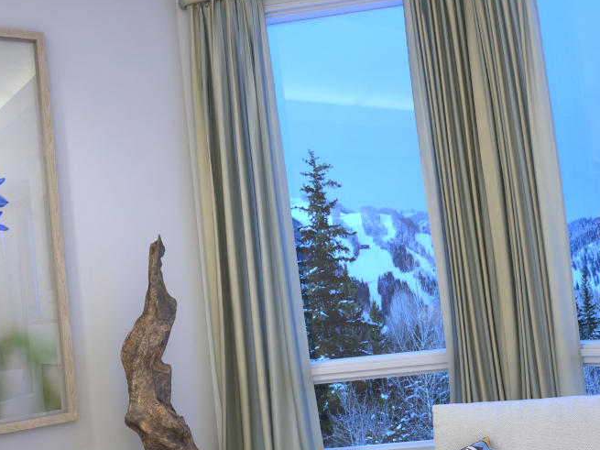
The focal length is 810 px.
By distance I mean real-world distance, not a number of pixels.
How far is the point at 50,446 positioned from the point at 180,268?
0.84m

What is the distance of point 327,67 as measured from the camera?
11.4 feet

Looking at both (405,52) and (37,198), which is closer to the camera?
(37,198)

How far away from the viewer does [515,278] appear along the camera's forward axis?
307 cm

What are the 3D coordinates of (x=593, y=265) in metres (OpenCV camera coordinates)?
(1.08, 0.15, 2.93)

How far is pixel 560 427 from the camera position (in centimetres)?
236

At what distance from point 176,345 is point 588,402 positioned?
1.65 m

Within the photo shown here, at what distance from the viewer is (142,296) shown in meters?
3.26

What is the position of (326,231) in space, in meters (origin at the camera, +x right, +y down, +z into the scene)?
(0.11, 0.03, 3.41)

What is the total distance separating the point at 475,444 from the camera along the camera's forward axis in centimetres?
239

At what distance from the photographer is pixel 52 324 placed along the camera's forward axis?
9.97 ft

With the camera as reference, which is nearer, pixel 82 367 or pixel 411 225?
pixel 82 367

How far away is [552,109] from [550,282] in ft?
2.20

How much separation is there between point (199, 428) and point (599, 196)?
181 centimetres

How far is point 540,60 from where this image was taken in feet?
9.75

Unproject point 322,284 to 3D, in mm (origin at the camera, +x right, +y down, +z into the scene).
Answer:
(97, 250, 3399)

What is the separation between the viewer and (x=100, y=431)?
10.1 feet

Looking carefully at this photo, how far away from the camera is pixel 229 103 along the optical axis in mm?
3387

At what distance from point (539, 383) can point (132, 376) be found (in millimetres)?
1518

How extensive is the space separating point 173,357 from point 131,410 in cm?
38

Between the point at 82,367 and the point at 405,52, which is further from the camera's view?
the point at 405,52
